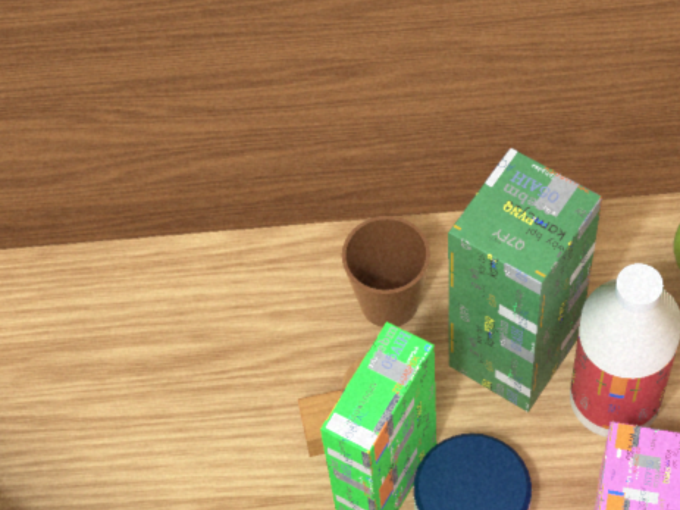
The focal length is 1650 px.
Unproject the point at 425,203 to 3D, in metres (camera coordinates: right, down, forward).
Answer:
(0.109, -0.066, 2.110)

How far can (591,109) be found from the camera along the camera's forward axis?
7.095 feet

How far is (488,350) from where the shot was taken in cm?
118.7

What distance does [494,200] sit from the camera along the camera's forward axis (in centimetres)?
108.2

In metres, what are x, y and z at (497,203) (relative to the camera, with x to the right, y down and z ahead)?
(0.103, -0.034, 1.081)

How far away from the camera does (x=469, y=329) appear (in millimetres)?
1178

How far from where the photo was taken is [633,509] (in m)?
1.095

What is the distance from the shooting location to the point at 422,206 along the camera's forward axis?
2108 mm

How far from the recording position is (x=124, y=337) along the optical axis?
128.6 centimetres

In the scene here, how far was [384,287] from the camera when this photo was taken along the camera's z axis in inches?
50.74

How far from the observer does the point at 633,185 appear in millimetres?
2104
